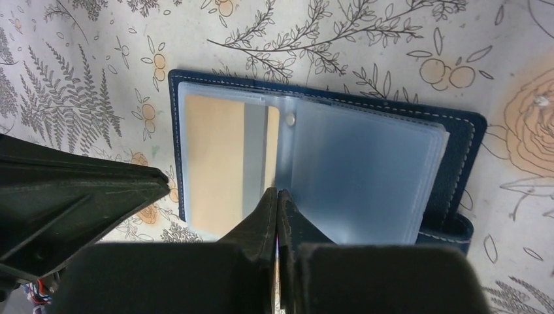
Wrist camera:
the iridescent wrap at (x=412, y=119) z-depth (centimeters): Iridescent wrap not found
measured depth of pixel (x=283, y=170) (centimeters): 14
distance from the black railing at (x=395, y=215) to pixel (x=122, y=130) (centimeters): No black railing in this image
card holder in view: True
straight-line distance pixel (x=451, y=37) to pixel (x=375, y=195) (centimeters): 7
